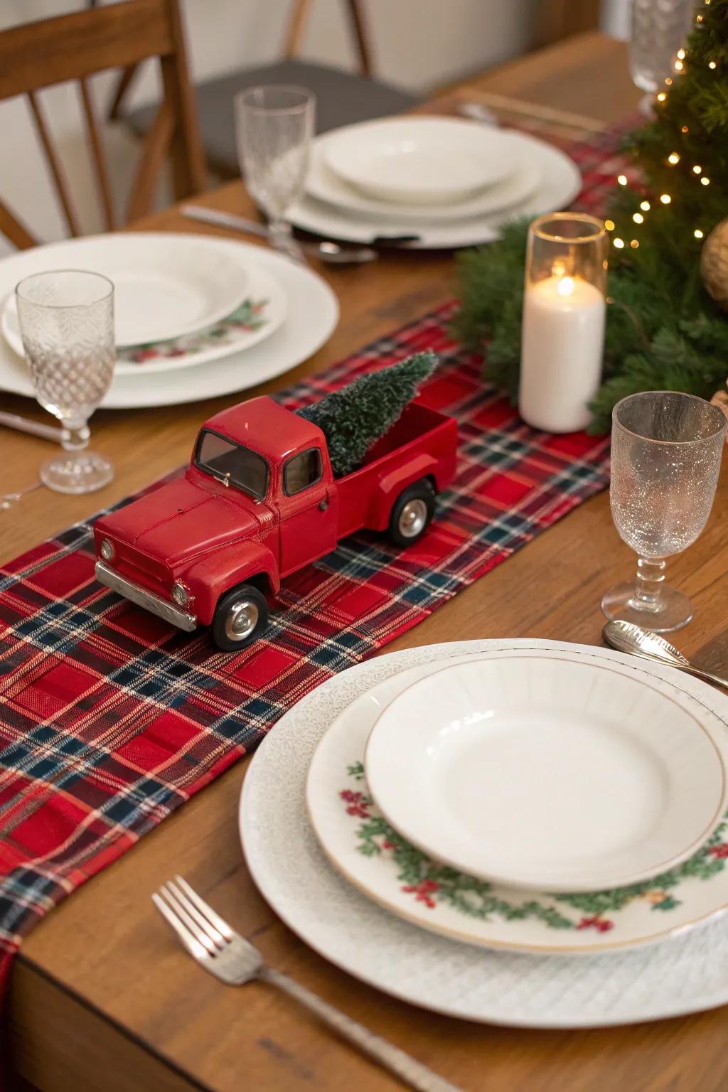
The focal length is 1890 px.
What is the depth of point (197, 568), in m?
1.250
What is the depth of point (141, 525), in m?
1.270
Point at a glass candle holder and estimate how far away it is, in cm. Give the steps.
Position in the image: (562, 321)
Opposite edges: (554, 430), (569, 212)
Span in pixels = √((569 − 554)² + (430 − 212)²) = 219 px
Actual span ≈ 17.0 cm
Depth = focal length × actual span ÷ span in pixels = 1890 × 17.0 ÷ 219 = 146.7 cm
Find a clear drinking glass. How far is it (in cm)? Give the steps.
Position in the image: (70, 366)
Opposite edges: (63, 270), (79, 490)
Span in pixels = √((79 − 63)² + (490 − 270)²) = 221 px
Actual span ≈ 16.3 cm
Depth = focal length × actual span ÷ span in pixels = 1890 × 16.3 ÷ 221 = 139.4 cm
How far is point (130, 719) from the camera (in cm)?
122.1
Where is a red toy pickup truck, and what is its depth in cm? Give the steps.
Position in the image: (264, 512)
Opposite edges: (101, 581), (454, 437)
Span in pixels = √((454 − 101)² + (581 − 437)²) = 381 px
Actual span ≈ 26.1 cm
Depth = focal length × actual span ÷ span in pixels = 1890 × 26.1 ÷ 381 = 129.5 cm
